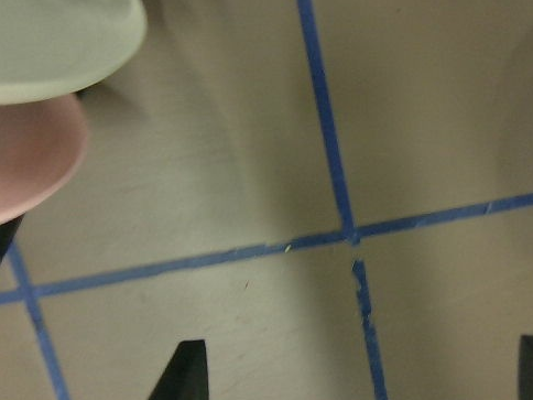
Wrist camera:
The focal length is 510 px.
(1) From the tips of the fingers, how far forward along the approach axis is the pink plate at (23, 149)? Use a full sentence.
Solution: Only counting the approach direction, the pink plate at (23, 149) is forward of the fingertip plane by 11.8cm.
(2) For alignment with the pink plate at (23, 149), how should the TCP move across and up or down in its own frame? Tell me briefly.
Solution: Go 17.1cm left and 5.4cm up.
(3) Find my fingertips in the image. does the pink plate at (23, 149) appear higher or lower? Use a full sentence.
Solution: The pink plate at (23, 149) is higher in the image.
